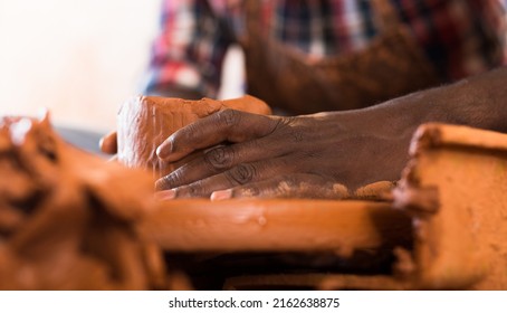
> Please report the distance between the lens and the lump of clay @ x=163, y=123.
approx. 0.71 meters
